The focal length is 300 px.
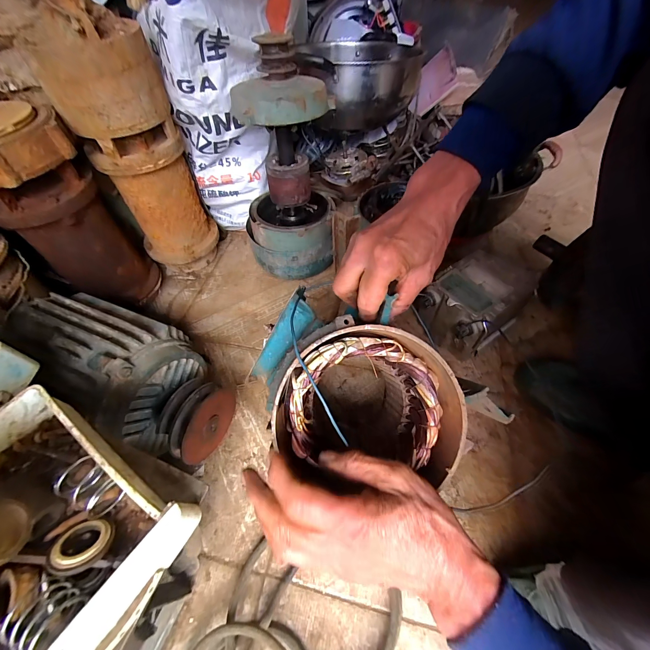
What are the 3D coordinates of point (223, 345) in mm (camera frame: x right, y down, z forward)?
(-190, 38, 571)

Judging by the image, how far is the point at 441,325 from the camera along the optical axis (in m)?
0.472

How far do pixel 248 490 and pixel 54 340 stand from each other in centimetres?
30.5

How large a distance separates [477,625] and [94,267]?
64.7 cm

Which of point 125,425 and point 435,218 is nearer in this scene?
point 435,218

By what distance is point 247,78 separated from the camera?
50.2 centimetres

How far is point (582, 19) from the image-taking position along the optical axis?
0.719 feet

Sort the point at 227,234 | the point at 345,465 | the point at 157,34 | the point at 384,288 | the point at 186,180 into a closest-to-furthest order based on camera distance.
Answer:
the point at 345,465 < the point at 384,288 < the point at 157,34 < the point at 186,180 < the point at 227,234

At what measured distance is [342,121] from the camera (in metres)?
0.673

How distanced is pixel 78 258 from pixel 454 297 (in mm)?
593

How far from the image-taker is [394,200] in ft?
1.856

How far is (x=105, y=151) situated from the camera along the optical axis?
45.8 cm

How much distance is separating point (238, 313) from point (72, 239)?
283 mm

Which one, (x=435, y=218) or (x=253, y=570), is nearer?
(x=435, y=218)

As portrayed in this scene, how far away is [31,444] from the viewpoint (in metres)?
0.241

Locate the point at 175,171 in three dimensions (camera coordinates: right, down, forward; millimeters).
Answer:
(-267, -275, 542)

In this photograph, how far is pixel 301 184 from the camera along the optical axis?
1.770 feet

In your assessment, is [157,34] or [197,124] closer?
[157,34]

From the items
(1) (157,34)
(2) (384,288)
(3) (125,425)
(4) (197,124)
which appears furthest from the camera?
(4) (197,124)

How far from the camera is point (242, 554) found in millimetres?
382

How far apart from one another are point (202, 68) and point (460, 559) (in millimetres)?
655

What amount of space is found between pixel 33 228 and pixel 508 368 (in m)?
0.769

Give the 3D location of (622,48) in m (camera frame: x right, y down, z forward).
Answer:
(0.225, -0.210, 0.230)
